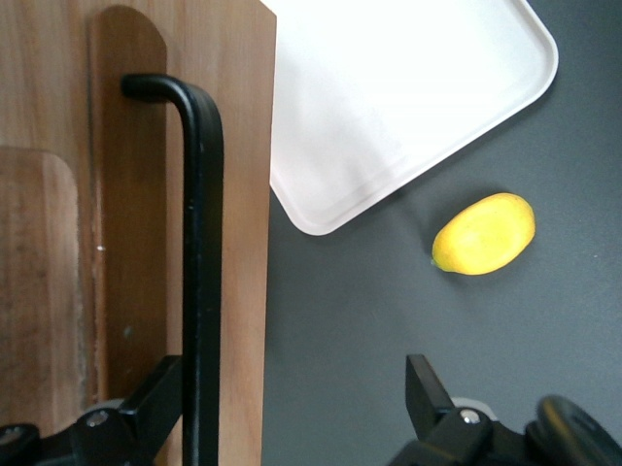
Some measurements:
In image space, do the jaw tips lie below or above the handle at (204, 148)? Below
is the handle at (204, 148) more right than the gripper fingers No
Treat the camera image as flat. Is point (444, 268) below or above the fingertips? Above
